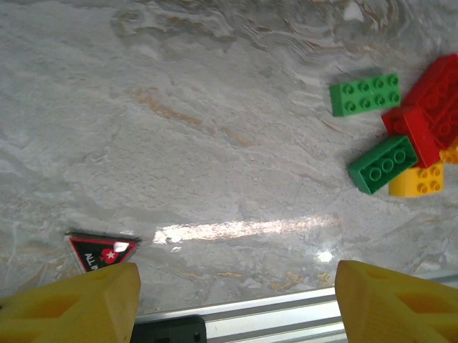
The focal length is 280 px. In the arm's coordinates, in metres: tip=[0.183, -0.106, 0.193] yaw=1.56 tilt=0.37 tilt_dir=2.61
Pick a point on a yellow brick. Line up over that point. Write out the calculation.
Yellow brick: at (417, 181)
Where the gripper would land: (199, 185)
Gap right in the picture ≈ 0.229 m
Gap up in the picture ≈ -0.001 m
Picture right, in the arm's axes = (cos(yaw), sin(yaw)) = (cos(1.56), sin(1.56)) = (0.011, 1.000)
Picture up, in the arm's axes = (-sin(yaw), cos(yaw)) = (-1.000, 0.011)
Move = gap right * picture right + gap up * picture up = 0.229 * (0.011, 1.000) + (-0.001) * (-1.000, 0.011) = (0.004, 0.229) m
New position = tip + move = (0.183, -0.106) + (0.004, 0.229) = (0.187, 0.123) m
Length of the move = sqrt(0.004^2 + 0.229^2) = 0.229 m
Lined up before the move (within 0.02 m)? 0.229 >= 0.02, so no
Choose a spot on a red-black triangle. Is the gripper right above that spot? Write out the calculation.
Red-black triangle: at (96, 253)
Where the gripper would land: (199, 185)
Gap right in the picture ≈ -0.096 m
Gap up in the picture ≈ -0.060 m
Picture right, in the arm's axes = (cos(yaw), sin(yaw)) = (cos(1.56), sin(1.56)) = (0.011, 1.000)
Picture up, in the arm's axes = (-sin(yaw), cos(yaw)) = (-1.000, 0.011)
Move = gap right * picture right + gap up * picture up = -0.096 * (0.011, 1.000) + (-0.060) * (-1.000, 0.011) = (0.059, -0.097) m
New position = tip + move = (0.183, -0.106) + (0.059, -0.097) = (0.242, -0.203) m
Length of the move = sqrt(0.059^2 + (-0.097)^2) = 0.114 m
Lined up (within 0.02 m)? 0.114 >= 0.02, so no
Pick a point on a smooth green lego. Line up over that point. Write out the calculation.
Smooth green lego: at (371, 93)
Where the gripper would land: (199, 185)
Gap right in the picture ≈ 0.165 m
Gap up in the picture ≈ 0.089 m
Picture right, in the arm's axes = (cos(yaw), sin(yaw)) = (cos(1.56), sin(1.56)) = (0.011, 1.000)
Picture up, in the arm's axes = (-sin(yaw), cos(yaw)) = (-1.000, 0.011)
Move = gap right * picture right + gap up * picture up = 0.165 * (0.011, 1.000) + 0.089 * (-1.000, 0.011) = (-0.087, 0.166) m
New position = tip + move = (0.183, -0.106) + (-0.087, 0.166) = (0.096, 0.060) m
Length of the move = sqrt((-0.087)^2 + 0.166^2) = 0.187 m
Lined up before the move (within 0.02 m)? 0.187 >= 0.02, so no
